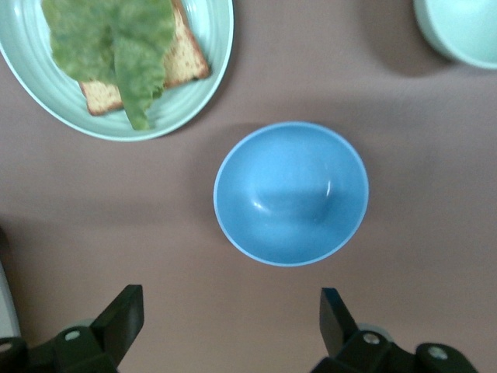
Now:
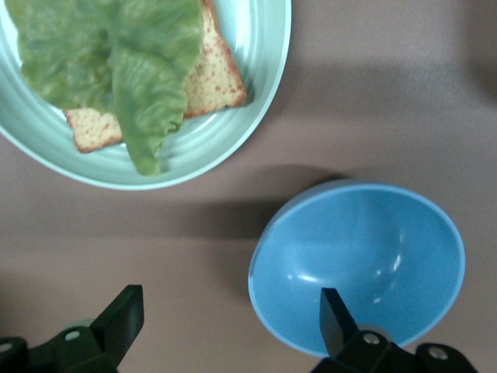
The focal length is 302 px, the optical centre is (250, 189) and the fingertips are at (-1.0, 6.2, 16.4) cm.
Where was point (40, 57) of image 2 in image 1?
[65, 46]
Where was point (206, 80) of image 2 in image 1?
[179, 58]
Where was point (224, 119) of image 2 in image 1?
[194, 89]
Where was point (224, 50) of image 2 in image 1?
[190, 37]
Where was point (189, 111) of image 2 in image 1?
[167, 81]
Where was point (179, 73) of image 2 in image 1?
[159, 52]
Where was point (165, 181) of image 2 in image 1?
[153, 133]
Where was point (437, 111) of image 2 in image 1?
[349, 78]
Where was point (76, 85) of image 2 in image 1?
[89, 64]
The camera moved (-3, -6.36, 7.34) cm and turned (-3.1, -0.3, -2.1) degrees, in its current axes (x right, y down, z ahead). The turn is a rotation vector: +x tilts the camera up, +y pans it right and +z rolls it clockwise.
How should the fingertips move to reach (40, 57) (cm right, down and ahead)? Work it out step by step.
In image 1: (65, 46)
Lens distortion: small
Corrected for the turn = (65, 46) rotated by (3.1, 0.3, 2.1) degrees = (68, 19)
Disparity in y = 19 - 57 = -38 px
Pixels from centre = 19 - 189 = -170 px
Depth = (focal length * move down - pixels from centre * move ahead) / disparity = (302 * (-6.36) - (-170) * 7.34) / (-38) = (-1920.72 - (-1247.8)) / (-38) = -672.92 / (-38) = 17.7 cm
Right of the camera: about -12.5 cm
Down from the camera: about -7.8 cm
Offset = (right, down, depth) - fingertips = (-12.5, -7.8, 17.7) - (-1.0, 6.2, 16.4) = (-11.5, -14.0, 1.3) cm
Between the fingers? no
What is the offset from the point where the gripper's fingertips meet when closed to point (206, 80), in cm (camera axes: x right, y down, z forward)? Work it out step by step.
In image 1: (179, 58)
Lens distortion: small
Corrected for the turn = (179, 58) rotated by (3.1, 0.3, 2.1) degrees = (184, 36)
Disparity in y = 36 - 80 = -44 px
Pixels from centre = 36 - 189 = -153 px
Depth = (focal length * move down - pixels from centre * move ahead) / disparity = (302 * (-6.36) - (-153) * 7.34) / (-44) = (-1920.72 - (-1123.02)) / (-44) = -797.7 / (-44) = 18.1 cm
Right of the camera = (x - centre x) * depth / focal length = (206 - 250) * 18.1 / 302 = -2.6 cm
Down from the camera = (y - centre y) * depth / focal length = (80 - 189) * 18.1 / 302 = -6.5 cm
Offset = (right, down, depth) - fingertips = (-2.6, -6.5, 18.1) - (-1.0, 6.2, 16.4) = (-1.6, -12.7, 1.7) cm
Between the fingers? no
